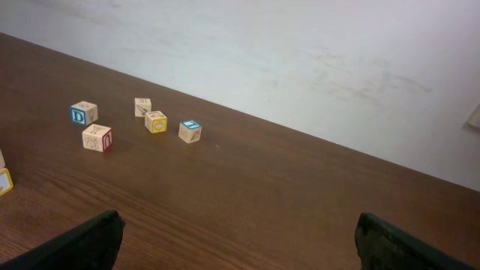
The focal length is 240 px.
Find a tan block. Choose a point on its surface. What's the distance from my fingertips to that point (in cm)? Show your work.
Where the fingertips would meet: at (237, 223), depth ≈ 9.5 cm
Tan block: at (97, 135), depth ≈ 36.5 cm
Ahead = object depth - fingertip depth = 36.5 - 9.5 = 27.0 cm
Right of the fingertips ≈ -21.1 cm
Down from the fingertips ≈ -3.3 cm
Total distance = sqrt(ahead^2 + right^2 + down^2) = sqrt(27.0^2 + (-21.1)^2 + (-3.3)^2) = 34.4 cm
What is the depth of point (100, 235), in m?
0.080
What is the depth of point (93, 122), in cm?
44.4
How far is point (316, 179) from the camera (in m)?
0.450
